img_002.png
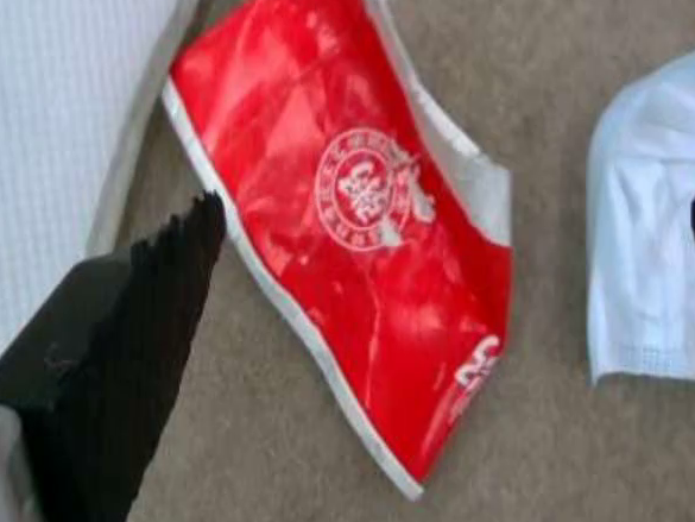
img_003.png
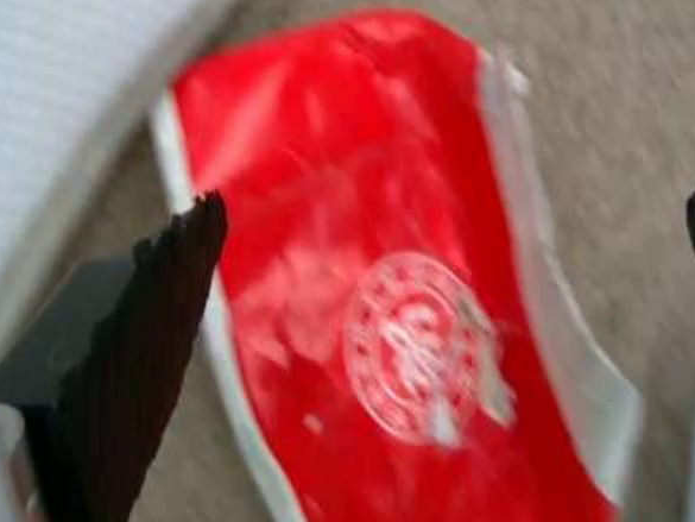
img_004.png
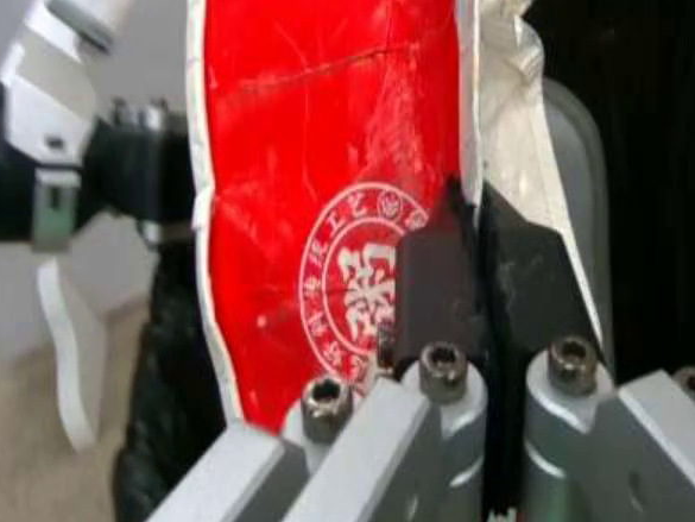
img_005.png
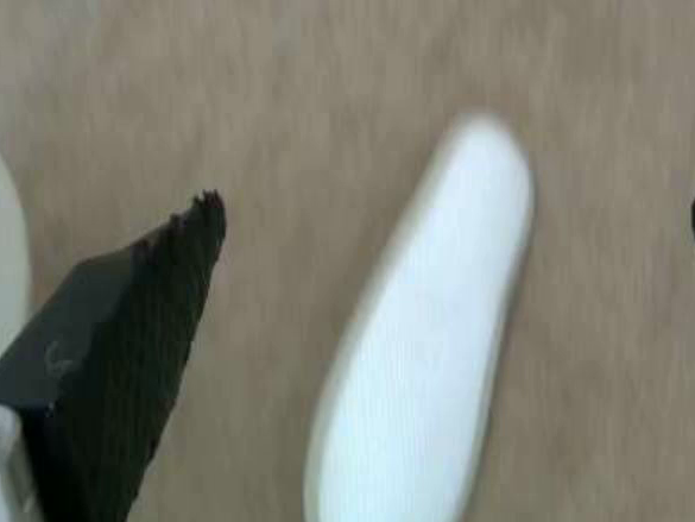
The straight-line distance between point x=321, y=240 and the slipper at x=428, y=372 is 12.6 cm.
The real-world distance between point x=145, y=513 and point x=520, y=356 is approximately 25.9 cm.
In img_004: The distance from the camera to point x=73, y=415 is 69.6 cm.
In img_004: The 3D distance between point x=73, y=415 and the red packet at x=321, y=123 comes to 63.5 cm.
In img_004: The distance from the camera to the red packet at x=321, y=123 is 15.7 cm.
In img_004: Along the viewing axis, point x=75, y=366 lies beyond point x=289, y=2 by 54.7 cm.
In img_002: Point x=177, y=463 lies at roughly 22.1 cm from the camera.
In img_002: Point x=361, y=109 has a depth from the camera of 23.6 cm.
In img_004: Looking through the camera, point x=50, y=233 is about 21.8 cm away.
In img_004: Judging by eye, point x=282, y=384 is 15.6 cm from the camera.
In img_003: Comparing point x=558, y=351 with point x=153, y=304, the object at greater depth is point x=558, y=351.
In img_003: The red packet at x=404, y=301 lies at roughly 16.0 cm from the camera.
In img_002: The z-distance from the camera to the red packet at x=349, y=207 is 23.1 cm.
